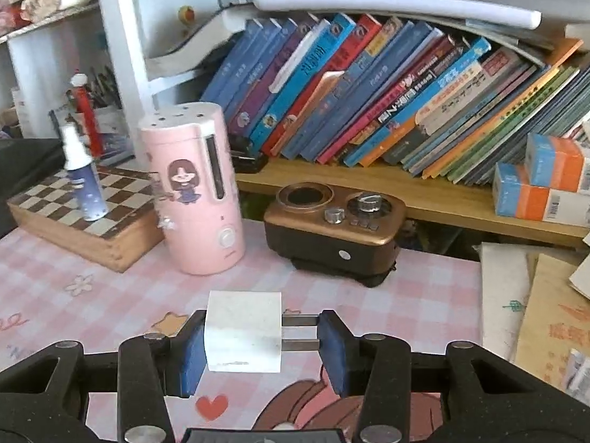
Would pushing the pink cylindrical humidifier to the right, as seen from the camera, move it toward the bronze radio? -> Yes.
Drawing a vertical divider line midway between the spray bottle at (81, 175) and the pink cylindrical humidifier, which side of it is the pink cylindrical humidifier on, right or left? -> Right.
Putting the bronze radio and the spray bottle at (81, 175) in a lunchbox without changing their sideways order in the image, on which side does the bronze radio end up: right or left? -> Right.
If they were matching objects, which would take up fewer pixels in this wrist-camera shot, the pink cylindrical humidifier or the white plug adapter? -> The pink cylindrical humidifier.
